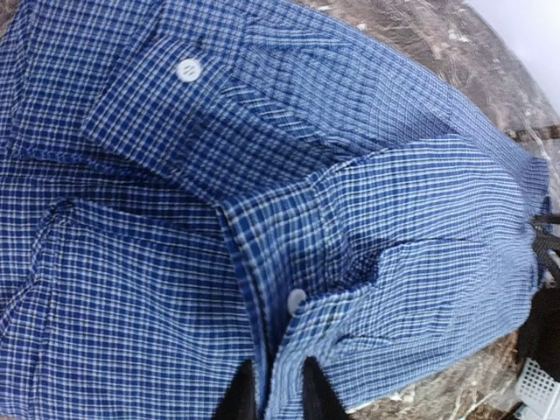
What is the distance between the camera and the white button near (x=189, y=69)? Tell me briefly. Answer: The white button near (x=189, y=69) is at a depth of 145mm.
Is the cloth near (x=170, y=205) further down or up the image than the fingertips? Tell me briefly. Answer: The cloth near (x=170, y=205) is further up in the image.
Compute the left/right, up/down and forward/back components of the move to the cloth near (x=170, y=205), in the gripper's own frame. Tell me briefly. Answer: You'd move 58mm left, 27mm up and 80mm forward.
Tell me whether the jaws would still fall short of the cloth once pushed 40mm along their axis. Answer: Yep.
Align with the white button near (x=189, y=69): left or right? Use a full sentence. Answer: With the gripper as reference, the white button near (x=189, y=69) sits to the left.
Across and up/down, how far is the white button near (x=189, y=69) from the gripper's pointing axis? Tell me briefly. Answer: It's 47mm left and 98mm up in the gripper's frame.
